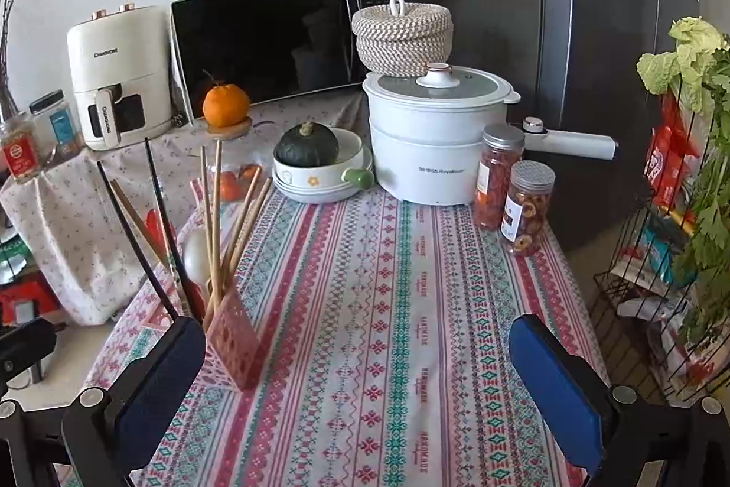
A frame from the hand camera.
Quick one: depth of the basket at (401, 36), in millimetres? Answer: It's 485 mm away.
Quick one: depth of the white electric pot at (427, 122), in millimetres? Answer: It's 464 mm away.
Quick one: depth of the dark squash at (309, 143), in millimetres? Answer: It's 556 mm away.
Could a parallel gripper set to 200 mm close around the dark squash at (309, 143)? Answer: yes
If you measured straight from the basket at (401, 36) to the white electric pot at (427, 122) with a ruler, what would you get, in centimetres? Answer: 14.2 cm or so.
